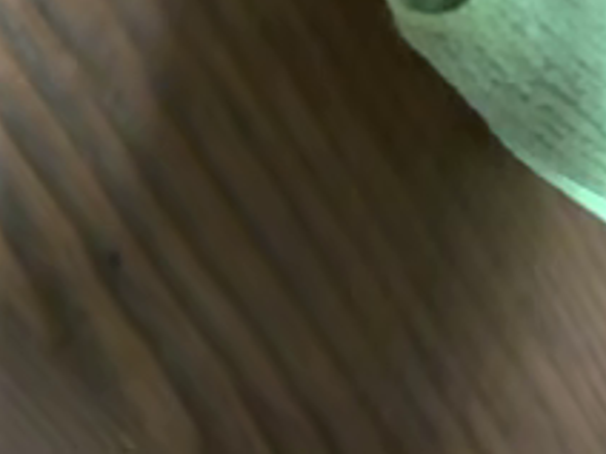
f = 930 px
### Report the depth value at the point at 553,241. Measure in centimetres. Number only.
25

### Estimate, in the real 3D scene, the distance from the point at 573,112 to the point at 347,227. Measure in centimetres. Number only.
5

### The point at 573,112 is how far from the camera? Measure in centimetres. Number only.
19

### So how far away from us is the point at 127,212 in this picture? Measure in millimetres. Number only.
187

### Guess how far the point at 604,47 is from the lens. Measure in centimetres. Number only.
20

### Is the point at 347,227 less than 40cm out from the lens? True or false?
True

